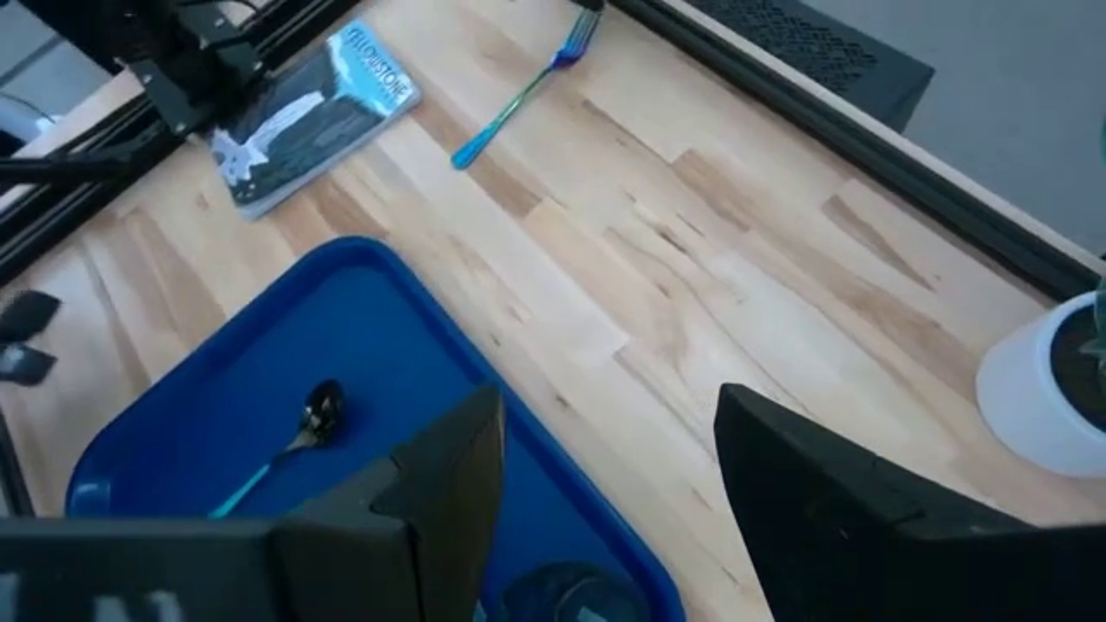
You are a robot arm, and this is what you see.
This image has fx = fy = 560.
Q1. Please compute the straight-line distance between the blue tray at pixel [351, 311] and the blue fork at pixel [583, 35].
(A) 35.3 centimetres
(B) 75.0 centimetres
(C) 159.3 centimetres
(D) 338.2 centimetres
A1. (A) 35.3 centimetres

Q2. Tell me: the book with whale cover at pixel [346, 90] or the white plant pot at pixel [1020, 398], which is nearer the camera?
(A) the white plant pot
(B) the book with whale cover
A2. (A) the white plant pot

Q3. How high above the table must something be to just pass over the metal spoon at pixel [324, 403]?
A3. 2.0 centimetres

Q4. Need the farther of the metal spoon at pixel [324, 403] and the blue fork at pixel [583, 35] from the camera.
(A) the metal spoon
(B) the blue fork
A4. (B) the blue fork

